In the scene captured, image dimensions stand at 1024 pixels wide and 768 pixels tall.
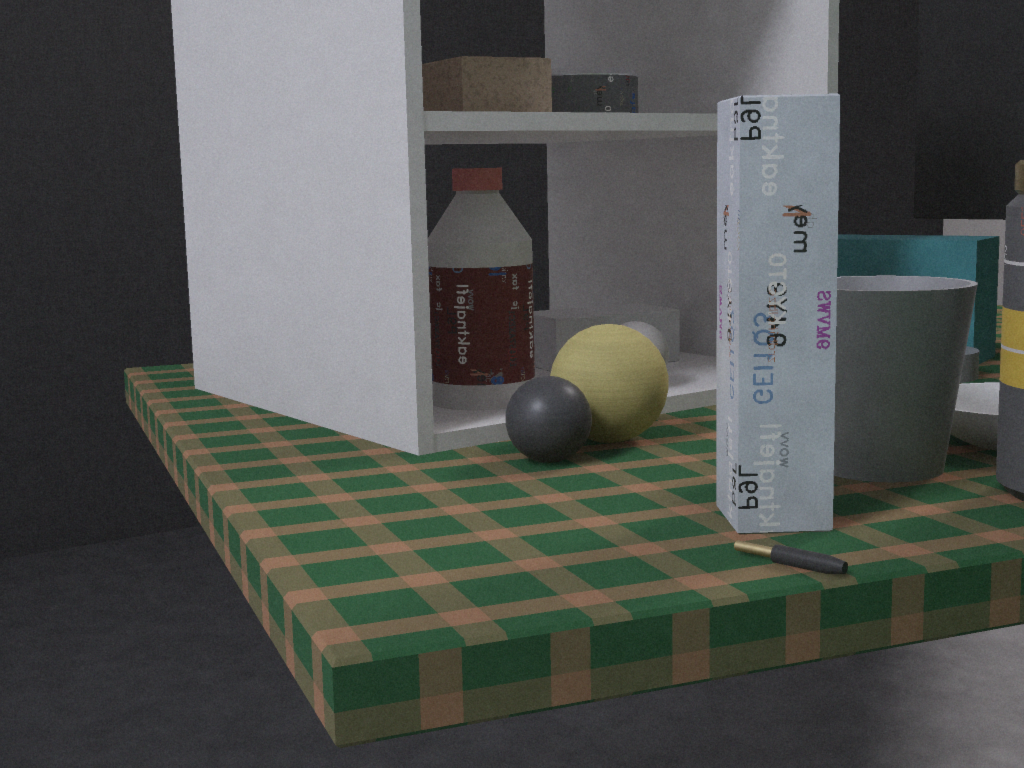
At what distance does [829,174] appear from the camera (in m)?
0.52

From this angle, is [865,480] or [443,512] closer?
[443,512]

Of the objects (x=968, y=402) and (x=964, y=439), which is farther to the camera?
(x=968, y=402)

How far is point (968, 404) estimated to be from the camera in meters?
0.75

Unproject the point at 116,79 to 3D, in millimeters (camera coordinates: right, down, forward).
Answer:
(-899, -692, 2999)

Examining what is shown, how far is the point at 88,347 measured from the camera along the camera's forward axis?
9.970ft

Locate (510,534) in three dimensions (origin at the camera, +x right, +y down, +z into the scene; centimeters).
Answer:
(-0.1, 6.3, 55.3)

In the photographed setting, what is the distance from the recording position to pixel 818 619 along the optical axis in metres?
0.48

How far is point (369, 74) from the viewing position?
0.71 metres

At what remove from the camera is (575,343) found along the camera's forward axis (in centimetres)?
71.4

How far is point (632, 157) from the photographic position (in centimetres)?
102.9

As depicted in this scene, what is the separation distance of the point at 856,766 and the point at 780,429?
1.48 meters

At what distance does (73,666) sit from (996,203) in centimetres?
180.6

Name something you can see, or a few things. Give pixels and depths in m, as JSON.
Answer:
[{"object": "box", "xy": [488, 84], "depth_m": 0.759}, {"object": "cup", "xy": [898, 374], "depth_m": 0.612}]

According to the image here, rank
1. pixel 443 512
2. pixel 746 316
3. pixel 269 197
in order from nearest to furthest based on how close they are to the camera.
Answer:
pixel 746 316
pixel 443 512
pixel 269 197

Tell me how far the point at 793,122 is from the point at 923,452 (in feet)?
0.63

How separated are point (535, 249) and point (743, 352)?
3.17 meters

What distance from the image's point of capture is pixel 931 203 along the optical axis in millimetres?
1176
